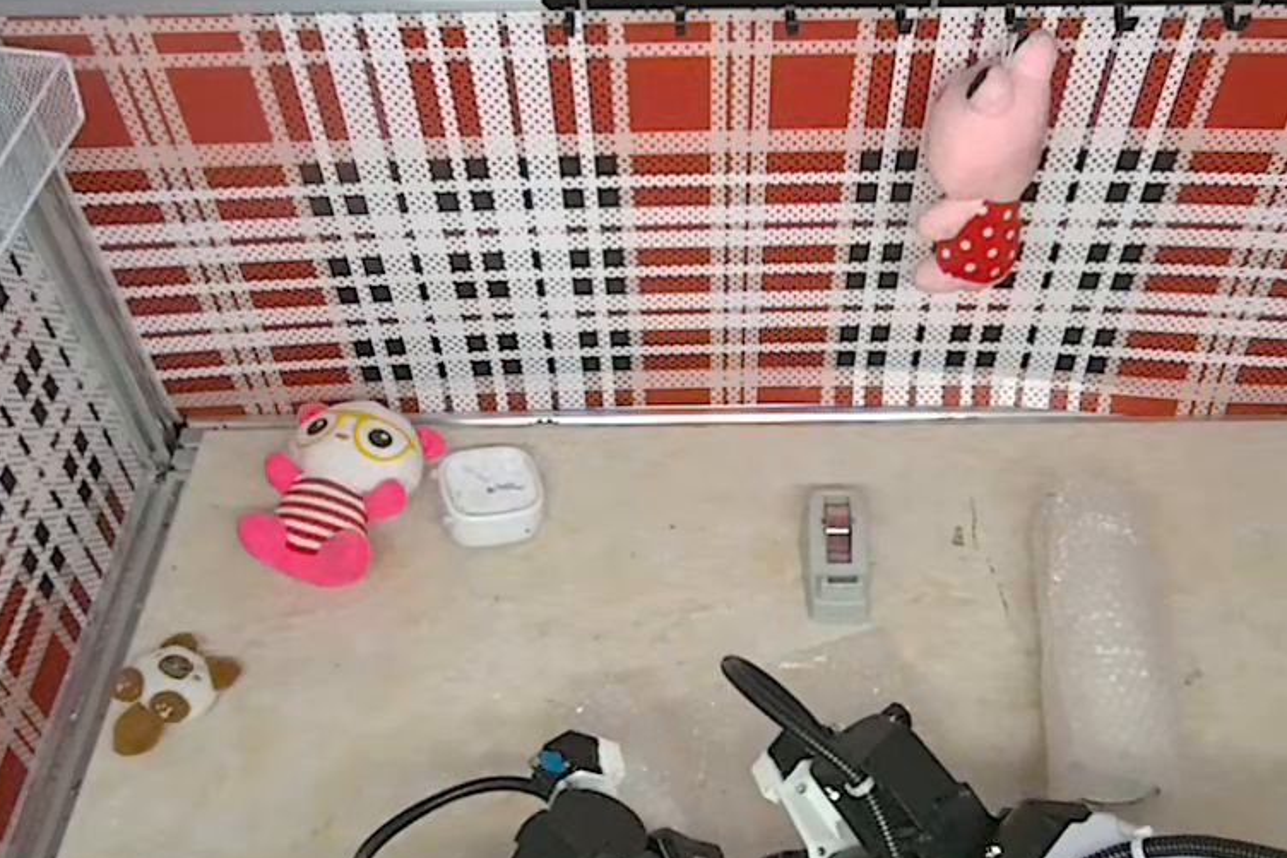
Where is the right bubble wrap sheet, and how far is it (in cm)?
(1108, 696), 93.6 cm
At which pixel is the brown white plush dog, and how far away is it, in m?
(175, 682), 1.011 m
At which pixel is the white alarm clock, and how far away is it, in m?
(493, 490), 1.141 m
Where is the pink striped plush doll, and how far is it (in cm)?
(349, 466), 111.8 cm
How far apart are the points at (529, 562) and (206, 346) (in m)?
0.389
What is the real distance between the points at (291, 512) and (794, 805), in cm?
53.8
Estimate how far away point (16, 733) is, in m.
1.032
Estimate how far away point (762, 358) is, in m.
1.265
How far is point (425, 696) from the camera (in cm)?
104.0
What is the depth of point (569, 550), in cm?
114.9
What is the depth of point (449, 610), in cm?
110.7
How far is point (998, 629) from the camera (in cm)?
109.8
